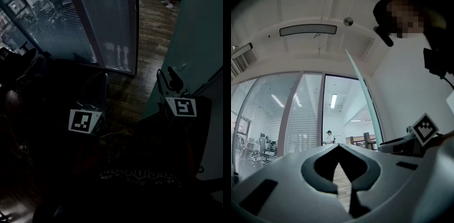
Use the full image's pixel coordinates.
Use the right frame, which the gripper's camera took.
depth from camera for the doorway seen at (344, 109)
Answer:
441.2 cm from the camera.
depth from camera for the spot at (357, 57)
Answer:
205.8 cm from the camera.
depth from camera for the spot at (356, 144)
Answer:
322.0 cm from the camera.
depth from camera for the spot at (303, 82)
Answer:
98.2 cm from the camera.
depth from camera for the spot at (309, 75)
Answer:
108.1 cm from the camera.
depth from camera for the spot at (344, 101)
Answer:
435.9 cm from the camera.
